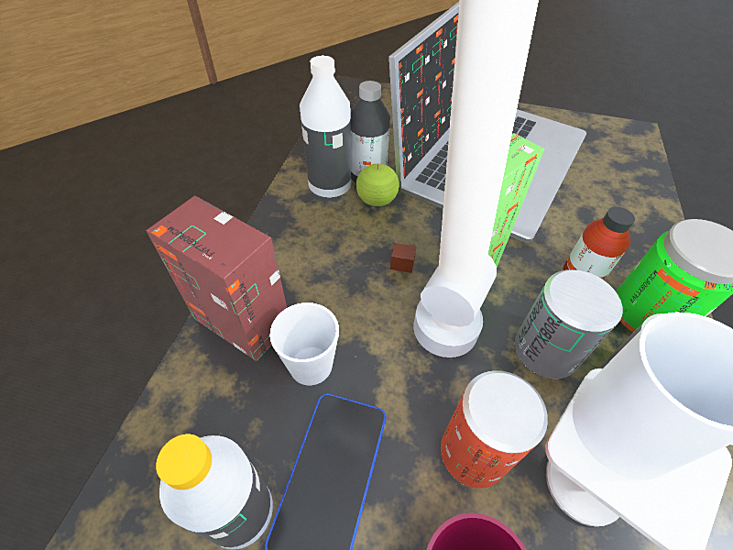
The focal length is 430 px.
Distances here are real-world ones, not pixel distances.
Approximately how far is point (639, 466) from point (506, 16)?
306mm

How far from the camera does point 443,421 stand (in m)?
0.451

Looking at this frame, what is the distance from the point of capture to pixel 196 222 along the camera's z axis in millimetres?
410

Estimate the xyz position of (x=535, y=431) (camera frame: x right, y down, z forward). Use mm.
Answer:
(128, 118, 324)

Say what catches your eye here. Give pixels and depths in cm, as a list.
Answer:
- can (567, 323): 40.3 cm
- bottle (213, 490): 28.1 cm
- cup (306, 341): 48.9 cm

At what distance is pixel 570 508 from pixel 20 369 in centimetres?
173.1

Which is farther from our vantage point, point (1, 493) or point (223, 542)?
point (1, 493)

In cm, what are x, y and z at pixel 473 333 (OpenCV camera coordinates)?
(11.9, 6.5, 47.7)

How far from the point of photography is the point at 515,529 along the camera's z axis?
0.390 meters

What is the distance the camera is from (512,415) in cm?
33.1

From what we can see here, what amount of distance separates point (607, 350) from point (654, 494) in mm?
218

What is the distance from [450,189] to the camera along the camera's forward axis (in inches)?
13.53

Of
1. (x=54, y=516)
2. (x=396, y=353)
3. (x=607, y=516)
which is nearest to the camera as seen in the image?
(x=607, y=516)

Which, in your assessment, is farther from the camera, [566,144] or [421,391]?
[566,144]

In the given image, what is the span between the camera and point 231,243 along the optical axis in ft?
1.294

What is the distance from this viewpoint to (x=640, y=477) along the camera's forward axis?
12.35 inches

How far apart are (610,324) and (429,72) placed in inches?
16.64

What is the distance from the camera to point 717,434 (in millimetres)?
242
